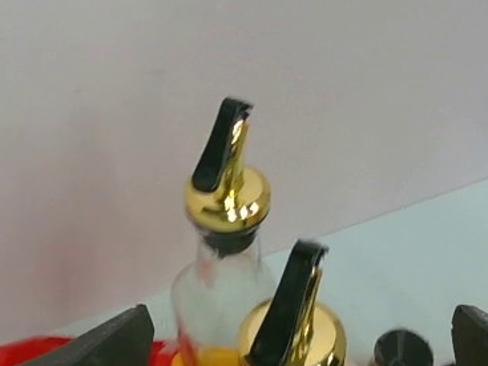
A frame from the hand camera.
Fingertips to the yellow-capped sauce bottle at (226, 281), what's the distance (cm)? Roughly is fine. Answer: 10
